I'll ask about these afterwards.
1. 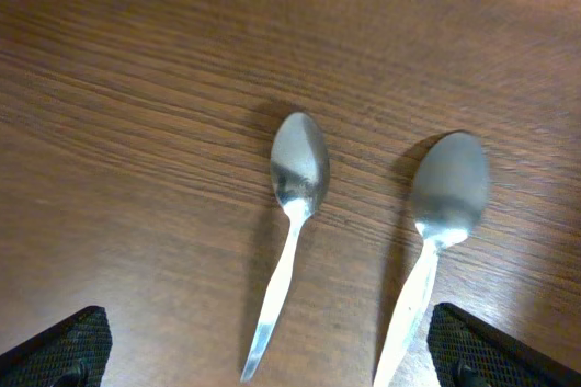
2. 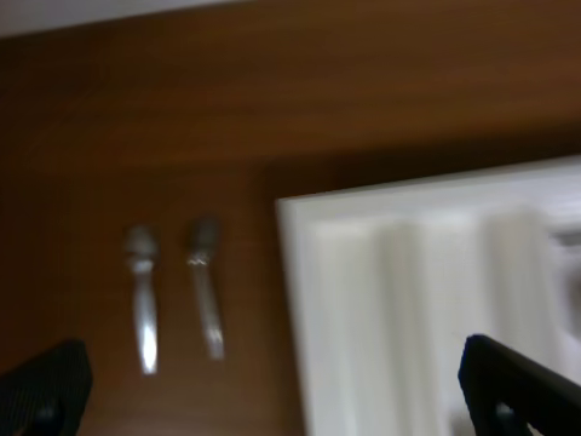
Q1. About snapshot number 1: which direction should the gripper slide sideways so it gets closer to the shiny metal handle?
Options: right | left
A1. right

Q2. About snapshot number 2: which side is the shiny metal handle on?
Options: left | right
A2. left

